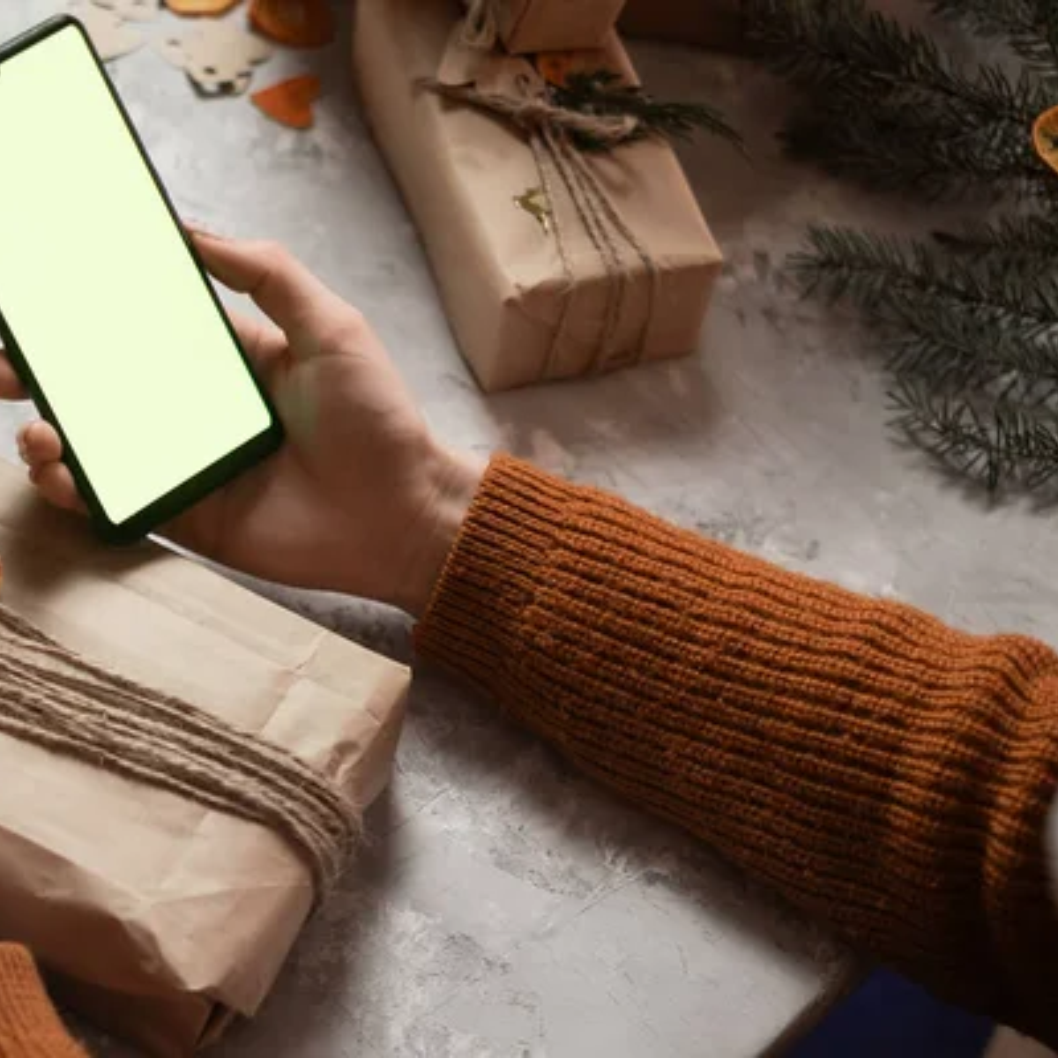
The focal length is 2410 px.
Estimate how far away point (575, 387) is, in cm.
86.2
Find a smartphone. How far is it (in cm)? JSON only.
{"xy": [91, 276], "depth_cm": 74.5}
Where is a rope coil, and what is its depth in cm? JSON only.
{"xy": [9, 683], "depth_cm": 70.0}
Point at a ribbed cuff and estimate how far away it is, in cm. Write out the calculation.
Pixel: (493, 572)
Endpoints: (458, 673), (532, 466)
Apparent span = √((532 - 458)² + (673 - 466)²) = 220 px
True span ≈ 7.0 cm
Distance = focal length × true span / apparent span = 2410 × 7.0 / 220 = 76.7 cm
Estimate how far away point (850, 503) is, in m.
0.841
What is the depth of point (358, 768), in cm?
71.3
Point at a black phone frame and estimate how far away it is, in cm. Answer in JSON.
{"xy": [9, 339], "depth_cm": 73.1}
